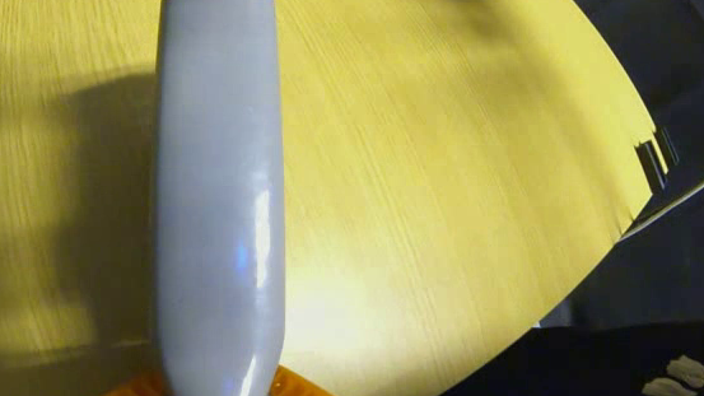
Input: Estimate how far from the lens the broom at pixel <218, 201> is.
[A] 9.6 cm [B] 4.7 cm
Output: [A] 9.6 cm
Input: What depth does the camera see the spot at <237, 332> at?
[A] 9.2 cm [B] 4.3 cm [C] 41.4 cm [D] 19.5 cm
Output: [A] 9.2 cm
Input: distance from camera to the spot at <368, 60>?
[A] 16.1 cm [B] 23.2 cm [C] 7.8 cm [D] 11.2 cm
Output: [B] 23.2 cm
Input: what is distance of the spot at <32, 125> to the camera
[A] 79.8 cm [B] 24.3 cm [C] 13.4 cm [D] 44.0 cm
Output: [C] 13.4 cm
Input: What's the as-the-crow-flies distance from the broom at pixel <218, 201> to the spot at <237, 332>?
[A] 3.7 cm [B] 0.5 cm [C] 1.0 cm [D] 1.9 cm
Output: [A] 3.7 cm
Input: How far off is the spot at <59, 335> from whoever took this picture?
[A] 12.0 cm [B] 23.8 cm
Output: [A] 12.0 cm
